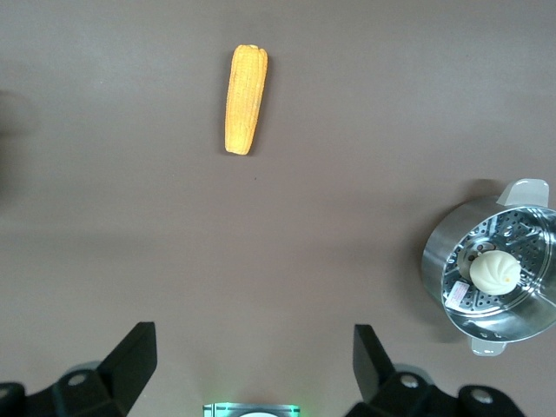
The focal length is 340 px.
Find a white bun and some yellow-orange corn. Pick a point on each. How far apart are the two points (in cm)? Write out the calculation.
White bun: pixel (493, 272), depth ~ 56.6 cm
Yellow-orange corn: pixel (244, 98), depth ~ 47.8 cm
Gap across the image ~ 49.1 cm
Depth gap = 56.6 - 47.8 = 8.8 cm
Distance = sqrt(gap across the image**2 + depth gap**2) = sqrt(49.1**2 + 8.8**2) = 49.9 cm
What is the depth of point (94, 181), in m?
0.550
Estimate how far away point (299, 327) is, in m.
0.635
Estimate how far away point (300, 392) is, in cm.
67.6
